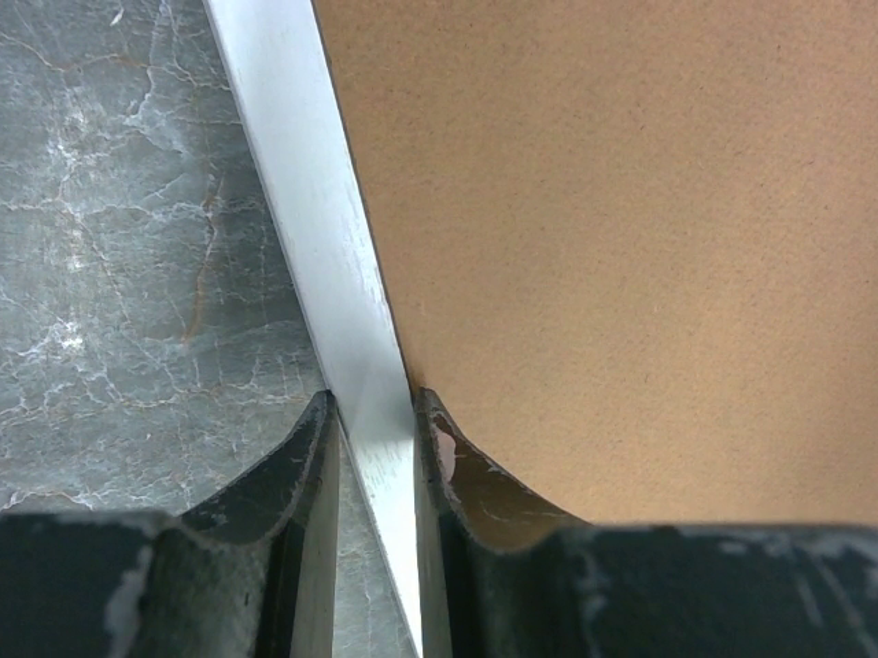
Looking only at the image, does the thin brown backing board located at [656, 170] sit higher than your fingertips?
Yes.
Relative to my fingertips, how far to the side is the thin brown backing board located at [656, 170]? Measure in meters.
0.07 meters to the right, roughly.
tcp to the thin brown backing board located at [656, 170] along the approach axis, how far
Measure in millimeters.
Roughly 44 millimeters ahead of the tips.
